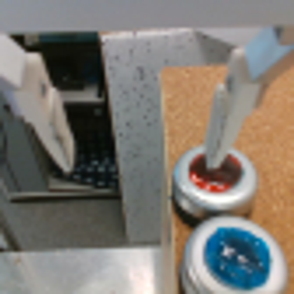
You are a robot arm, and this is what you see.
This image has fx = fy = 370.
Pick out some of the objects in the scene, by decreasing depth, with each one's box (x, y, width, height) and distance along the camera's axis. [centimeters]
black keyboard: [52, 105, 67, 84]; 194.5 cm
jar with red gel: [189, 154, 53, 38]; 28.6 cm
jar with blue gel: [178, 217, 109, 77]; 23.4 cm

